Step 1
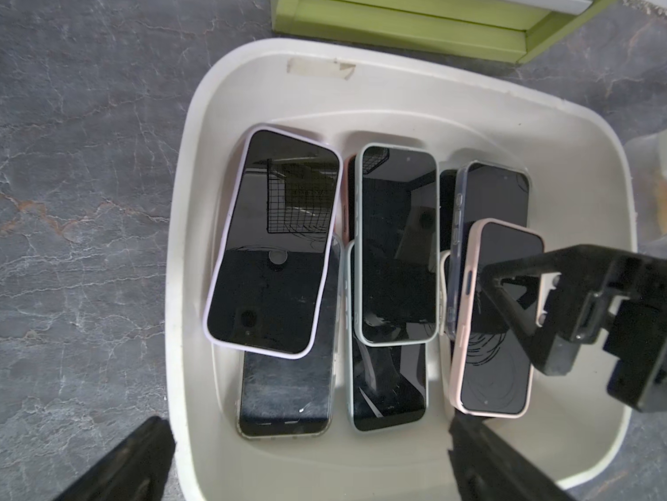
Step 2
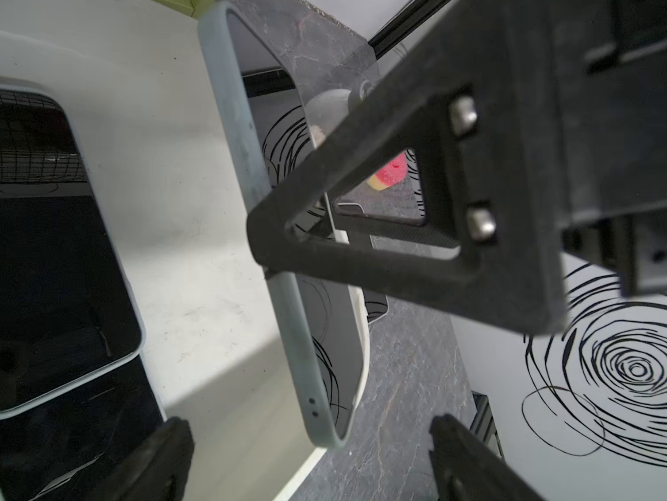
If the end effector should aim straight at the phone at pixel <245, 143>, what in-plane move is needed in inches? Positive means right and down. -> [-0.8, -3.0]
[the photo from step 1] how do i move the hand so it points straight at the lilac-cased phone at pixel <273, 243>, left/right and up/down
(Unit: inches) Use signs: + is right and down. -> [-1.0, -0.1]
